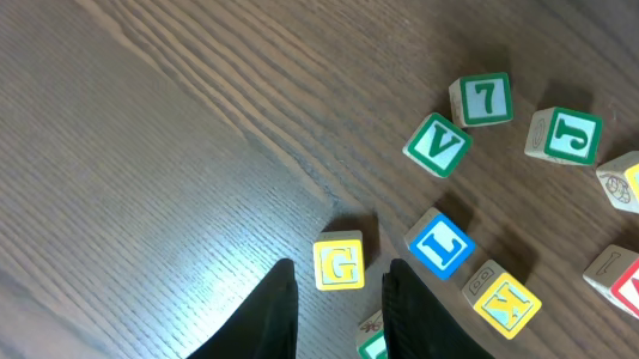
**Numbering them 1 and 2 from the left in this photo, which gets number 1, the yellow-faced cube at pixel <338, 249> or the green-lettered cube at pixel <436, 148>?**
The yellow-faced cube.

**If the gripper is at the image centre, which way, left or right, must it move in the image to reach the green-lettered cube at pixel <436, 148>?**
Right.

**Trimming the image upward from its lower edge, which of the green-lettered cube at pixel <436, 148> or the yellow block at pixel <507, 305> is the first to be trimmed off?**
The yellow block.

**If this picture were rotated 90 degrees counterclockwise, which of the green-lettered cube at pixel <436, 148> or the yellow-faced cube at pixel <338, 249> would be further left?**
The green-lettered cube.

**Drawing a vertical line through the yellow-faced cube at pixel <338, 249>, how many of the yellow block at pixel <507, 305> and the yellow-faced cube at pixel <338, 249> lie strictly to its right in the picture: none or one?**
One.

